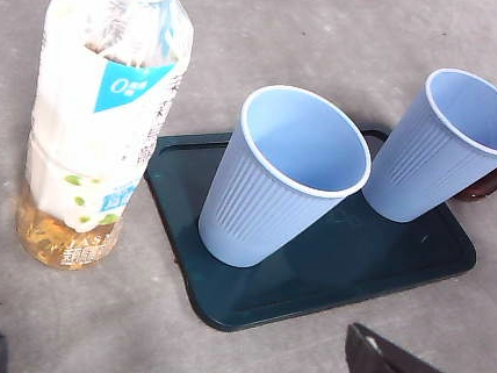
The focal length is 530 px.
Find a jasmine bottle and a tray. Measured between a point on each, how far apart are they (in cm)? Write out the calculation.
Jasmine bottle: pixel (106, 110), depth ≈ 22.0 cm
Tray: pixel (321, 273), depth ≈ 39.0 cm
Difference in the image plane ≈ 16.1 cm
Depth difference = 39.0 - 22.0 = 17.0 cm
Distance = √(difference in the image plane² + depth difference²) = √(16.1² + 17.0²) = 23.4 cm
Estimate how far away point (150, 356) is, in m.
0.323
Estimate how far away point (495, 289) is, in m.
0.441
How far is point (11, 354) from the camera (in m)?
0.299
